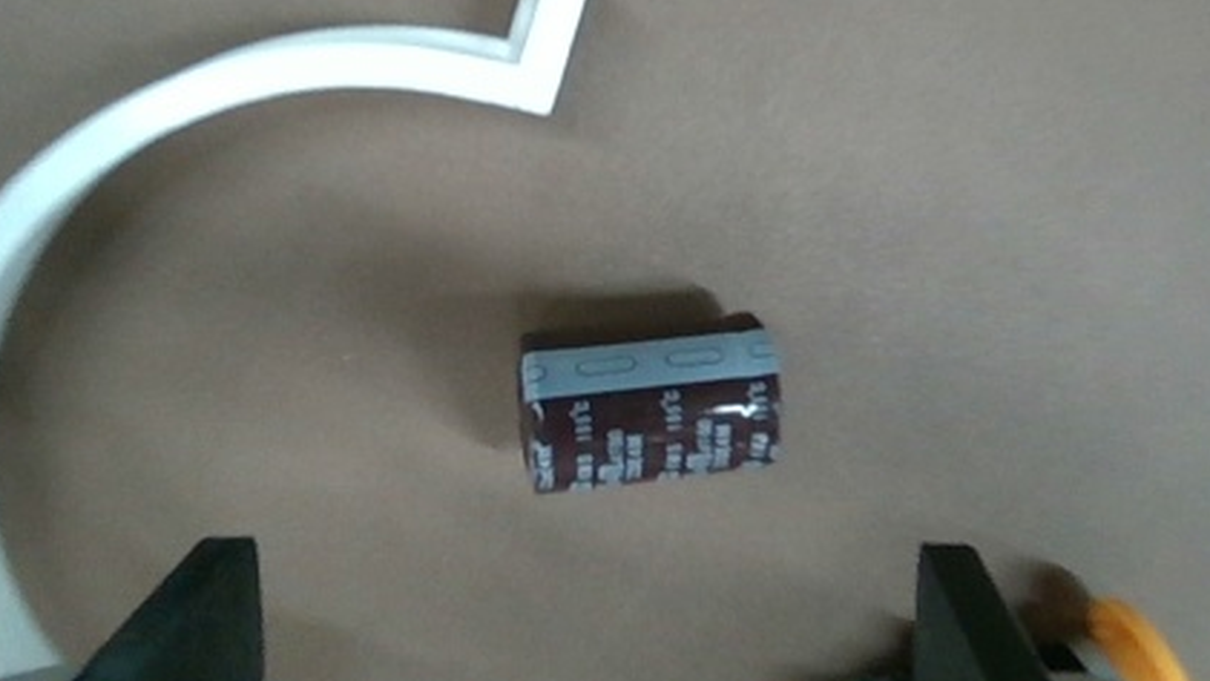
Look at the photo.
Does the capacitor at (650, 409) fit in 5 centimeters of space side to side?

yes

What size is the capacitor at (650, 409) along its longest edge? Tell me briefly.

Probably 4.8 centimeters.

